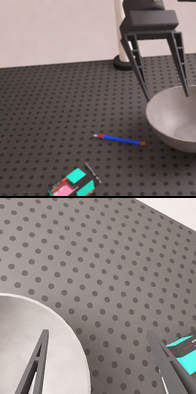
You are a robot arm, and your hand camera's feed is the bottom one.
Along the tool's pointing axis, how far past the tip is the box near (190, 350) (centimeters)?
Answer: Roughly 9.9 centimetres.
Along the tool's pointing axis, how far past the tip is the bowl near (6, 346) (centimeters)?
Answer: Roughly 8.3 centimetres.
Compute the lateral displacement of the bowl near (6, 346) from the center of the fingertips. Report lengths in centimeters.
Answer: 10.3 centimetres to the left.
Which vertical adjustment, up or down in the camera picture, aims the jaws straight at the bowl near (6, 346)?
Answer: Down.
